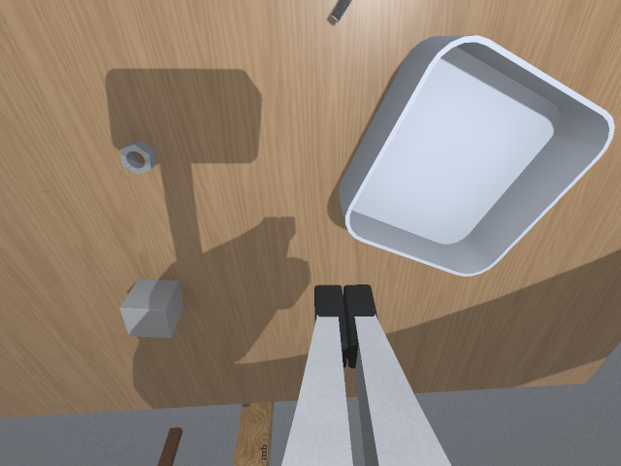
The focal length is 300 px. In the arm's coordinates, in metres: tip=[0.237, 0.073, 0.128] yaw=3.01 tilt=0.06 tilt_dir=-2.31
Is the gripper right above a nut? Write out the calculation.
Nut: pixel (133, 161)
Spot straight below the gripper: (321, 172)
Offset right in the image: about -0.136 m
Offset up in the image: about 0.015 m
Image right, in the arm's axes = (cos(yaw), sin(yaw)) = (cos(3.01), sin(3.01)) = (-0.991, 0.131)
Image up, in the arm's axes = (-sin(yaw), cos(yaw)) = (-0.131, -0.991)
Move = offset right * image right + offset up * image up = -0.136 * (-0.991, 0.131) + 0.015 * (-0.131, -0.991) = (0.133, -0.033) m
Target = tip + move = (0.237, 0.073) + (0.133, -0.033) = (0.370, 0.040) m
Length of the move = sqrt(0.133^2 + (-0.033)^2) = 0.137 m
Lined up (within 0.02 m)? 0.137 >= 0.02, so no
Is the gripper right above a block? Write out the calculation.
Block: pixel (152, 308)
Spot straight below the gripper: (321, 172)
Offset right in the image: about -0.147 m
Offset up in the image: about -0.102 m
Image right, in the arm's axes = (cos(yaw), sin(yaw)) = (cos(3.01), sin(3.01)) = (-0.991, 0.131)
Image up, in the arm's axes = (-sin(yaw), cos(yaw)) = (-0.131, -0.991)
Move = offset right * image right + offset up * image up = -0.147 * (-0.991, 0.131) + (-0.102) * (-0.131, -0.991) = (0.159, 0.082) m
Target = tip + move = (0.237, 0.073) + (0.159, 0.082) = (0.396, 0.155) m
Length of the move = sqrt(0.159^2 + 0.082^2) = 0.179 m
Lined up (within 0.02 m)? 0.179 >= 0.02, so no
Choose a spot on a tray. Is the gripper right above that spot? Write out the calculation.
Tray: pixel (468, 154)
Spot straight below the gripper: (321, 172)
Offset right in the image: about 0.107 m
Offset up in the image: about 0.011 m
Image right, in the arm's axes = (cos(yaw), sin(yaw)) = (cos(3.01), sin(3.01)) = (-0.991, 0.131)
Image up, in the arm's axes = (-sin(yaw), cos(yaw)) = (-0.131, -0.991)
Move = offset right * image right + offset up * image up = 0.107 * (-0.991, 0.131) + 0.011 * (-0.131, -0.991) = (-0.107, 0.003) m
Target = tip + move = (0.237, 0.073) + (-0.107, 0.003) = (0.130, 0.076) m
Length of the move = sqrt((-0.107)^2 + 0.003^2) = 0.107 m
Lined up (within 0.02 m)? 0.107 >= 0.02, so no
